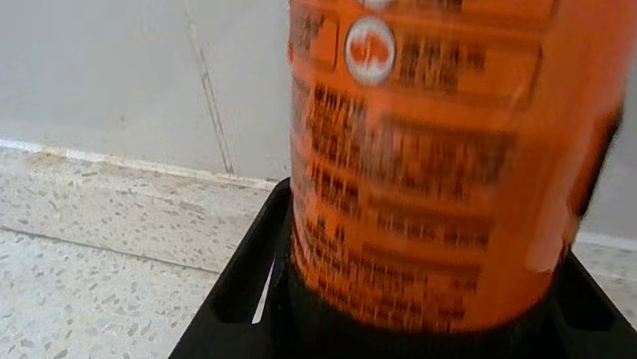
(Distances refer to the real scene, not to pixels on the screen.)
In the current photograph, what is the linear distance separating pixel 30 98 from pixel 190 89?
80 mm

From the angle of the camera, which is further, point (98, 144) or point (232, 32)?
point (98, 144)

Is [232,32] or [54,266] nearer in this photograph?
[232,32]

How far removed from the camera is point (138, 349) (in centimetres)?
18.0

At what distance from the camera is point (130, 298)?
7.91 inches

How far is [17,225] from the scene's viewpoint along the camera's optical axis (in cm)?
23.8

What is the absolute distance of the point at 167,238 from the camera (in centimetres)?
20.6

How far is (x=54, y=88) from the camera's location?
0.197m

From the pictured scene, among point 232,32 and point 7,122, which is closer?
point 232,32

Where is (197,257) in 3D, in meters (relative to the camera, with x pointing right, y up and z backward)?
(-0.053, -0.035, -0.206)

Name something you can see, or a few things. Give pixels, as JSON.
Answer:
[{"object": "bottle", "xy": [423, 129]}]

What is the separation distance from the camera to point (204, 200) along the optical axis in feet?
0.622

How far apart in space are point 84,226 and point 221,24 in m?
0.125

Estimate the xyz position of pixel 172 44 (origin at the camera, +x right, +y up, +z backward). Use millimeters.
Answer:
(-50, 47, -167)

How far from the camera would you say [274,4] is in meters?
0.145

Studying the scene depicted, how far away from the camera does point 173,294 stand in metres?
0.200

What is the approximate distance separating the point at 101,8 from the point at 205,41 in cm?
4.0

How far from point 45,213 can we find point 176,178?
76 millimetres
